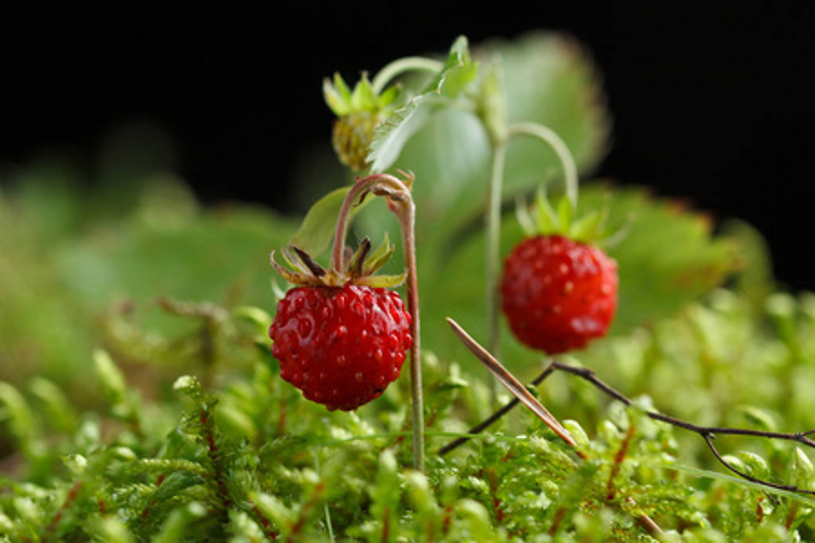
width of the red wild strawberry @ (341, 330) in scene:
1.2 cm
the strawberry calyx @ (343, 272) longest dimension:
1.2 cm
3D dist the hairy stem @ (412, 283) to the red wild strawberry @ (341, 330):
0.7 cm
